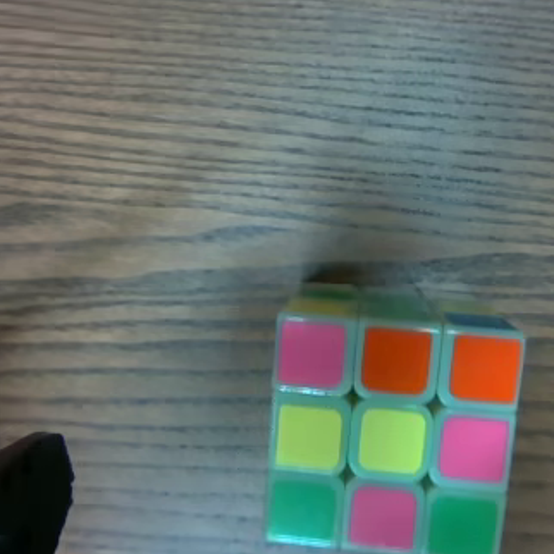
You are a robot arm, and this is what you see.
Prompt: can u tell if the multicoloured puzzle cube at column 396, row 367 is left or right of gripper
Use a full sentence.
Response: Relative to my fingers, the multicoloured puzzle cube at column 396, row 367 is on my right.

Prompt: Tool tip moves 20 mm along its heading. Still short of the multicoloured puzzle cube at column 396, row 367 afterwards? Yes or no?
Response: yes

